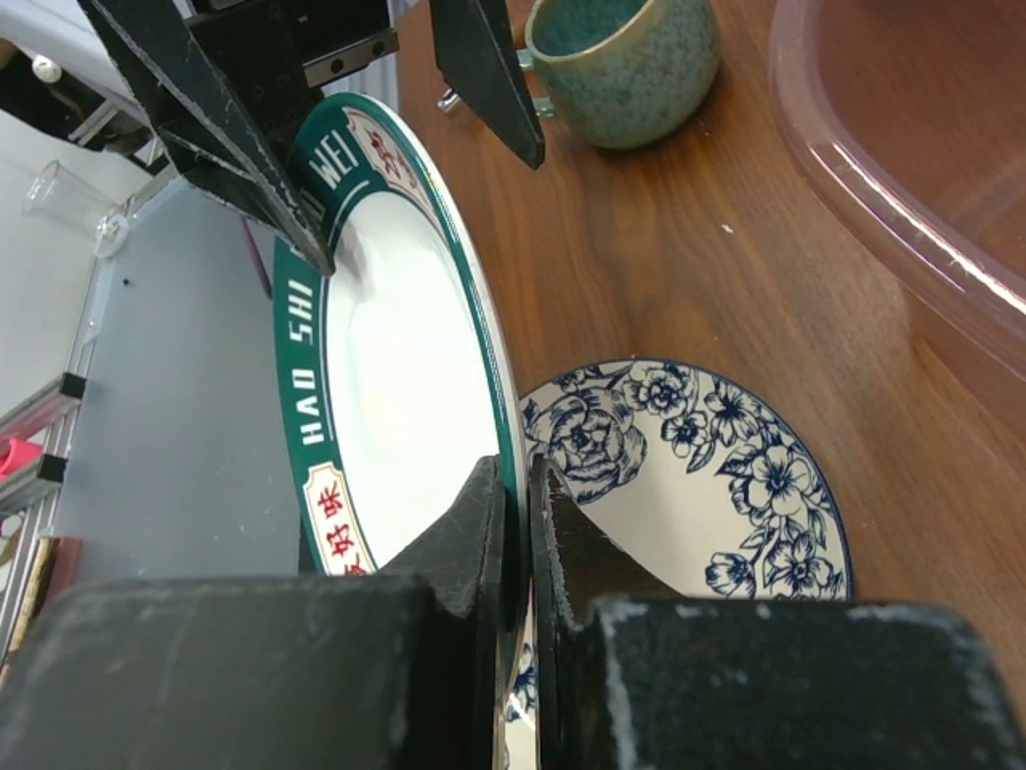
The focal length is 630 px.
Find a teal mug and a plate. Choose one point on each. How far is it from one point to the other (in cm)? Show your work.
Teal mug: pixel (626, 68), depth ≈ 34.0 cm
Plate: pixel (678, 461), depth ≈ 30.7 cm
Difference across the image ≈ 21.1 cm
Depth difference = 34.0 − 30.7 = 3.3 cm
Distance = √(difference across the image² + depth difference²) = √(21.1² + 3.3²) = 21.4 cm
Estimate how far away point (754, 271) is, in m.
0.332
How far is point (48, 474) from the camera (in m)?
0.694
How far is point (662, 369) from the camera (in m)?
0.314
